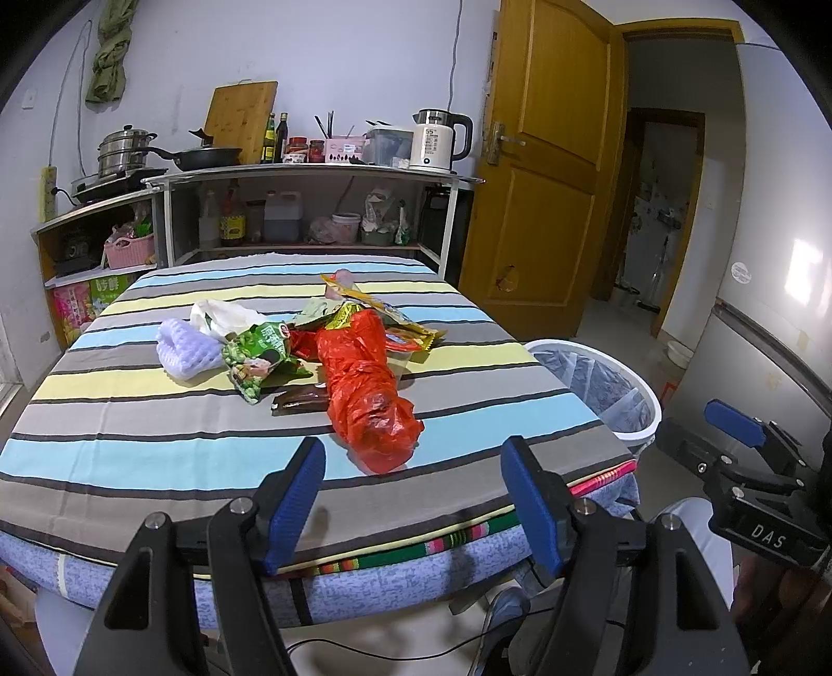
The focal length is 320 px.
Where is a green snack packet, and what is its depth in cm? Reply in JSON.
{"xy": [255, 353], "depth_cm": 24.0}
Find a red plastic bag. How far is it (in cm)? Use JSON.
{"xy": [368, 414], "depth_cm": 18.4}
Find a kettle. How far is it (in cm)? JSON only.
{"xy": [431, 153], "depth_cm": 89.4}
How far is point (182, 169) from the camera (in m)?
0.777
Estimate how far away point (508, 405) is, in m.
0.267
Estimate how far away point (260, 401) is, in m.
0.230
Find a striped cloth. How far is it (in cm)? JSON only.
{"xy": [148, 442], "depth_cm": 16.6}
